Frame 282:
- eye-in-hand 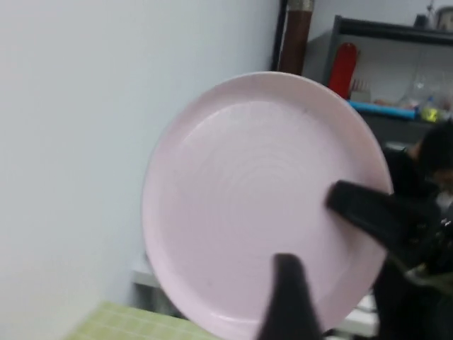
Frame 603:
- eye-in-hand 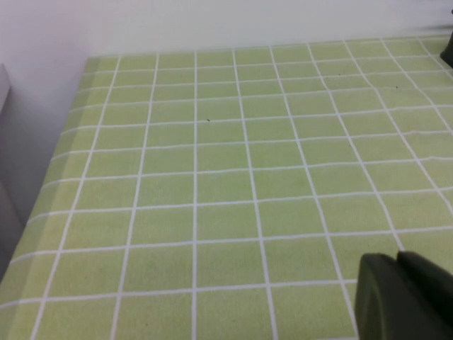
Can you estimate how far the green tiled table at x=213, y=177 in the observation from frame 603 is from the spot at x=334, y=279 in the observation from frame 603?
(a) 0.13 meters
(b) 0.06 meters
(a)
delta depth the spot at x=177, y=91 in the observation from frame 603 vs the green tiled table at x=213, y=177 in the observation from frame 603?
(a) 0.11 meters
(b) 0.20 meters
(a)
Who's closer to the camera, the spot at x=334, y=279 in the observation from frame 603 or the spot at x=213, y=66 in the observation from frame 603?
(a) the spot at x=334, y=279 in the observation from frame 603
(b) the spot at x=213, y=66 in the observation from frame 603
(a)
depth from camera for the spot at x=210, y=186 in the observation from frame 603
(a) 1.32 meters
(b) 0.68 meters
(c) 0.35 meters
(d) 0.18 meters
(c)
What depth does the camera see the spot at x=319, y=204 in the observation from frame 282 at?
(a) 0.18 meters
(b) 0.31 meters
(b)
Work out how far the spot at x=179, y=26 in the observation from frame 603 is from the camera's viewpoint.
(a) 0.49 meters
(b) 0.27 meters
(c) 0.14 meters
(a)
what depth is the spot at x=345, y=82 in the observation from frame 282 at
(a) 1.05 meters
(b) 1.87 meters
(b)
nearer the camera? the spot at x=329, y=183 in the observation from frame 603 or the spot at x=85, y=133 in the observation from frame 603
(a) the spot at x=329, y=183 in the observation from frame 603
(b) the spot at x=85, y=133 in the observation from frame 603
(a)
